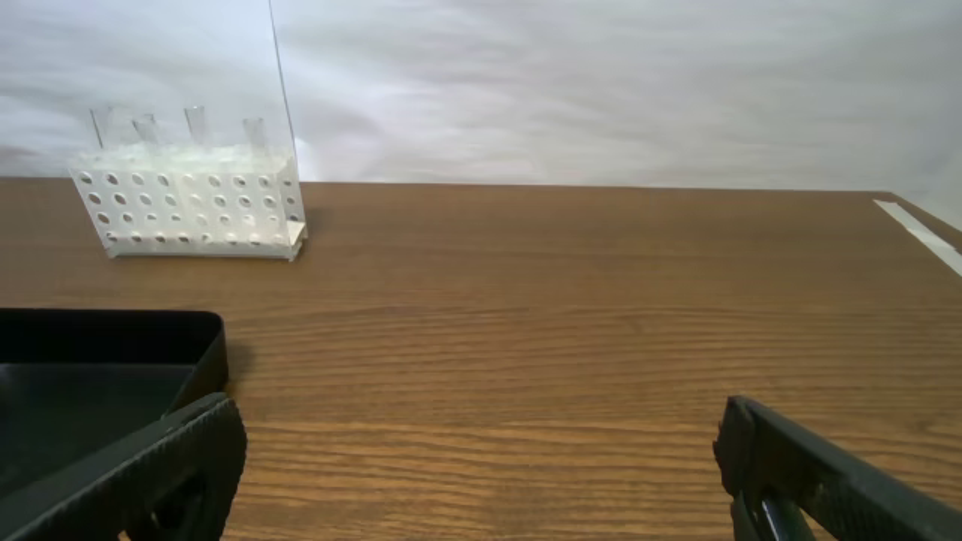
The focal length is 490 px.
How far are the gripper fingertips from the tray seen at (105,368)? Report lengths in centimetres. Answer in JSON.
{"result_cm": 35.2}

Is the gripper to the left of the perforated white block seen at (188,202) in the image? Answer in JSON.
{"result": false}

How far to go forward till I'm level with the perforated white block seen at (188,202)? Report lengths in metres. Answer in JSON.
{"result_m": 0.316}

